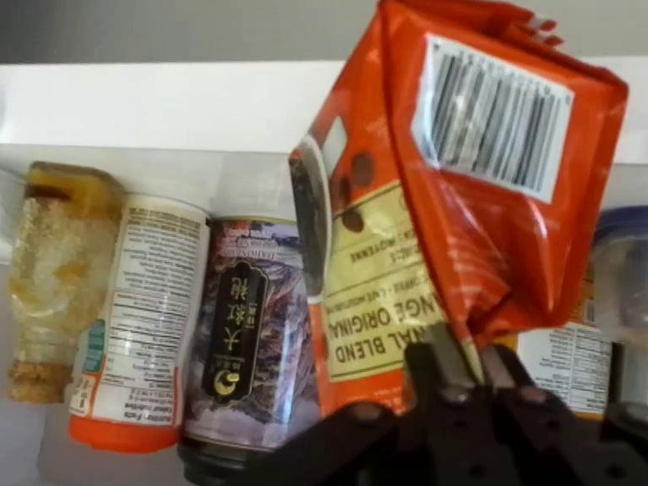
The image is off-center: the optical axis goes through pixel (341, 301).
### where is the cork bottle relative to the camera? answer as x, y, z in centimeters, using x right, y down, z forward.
(-13.5, -4.8, 31.3)

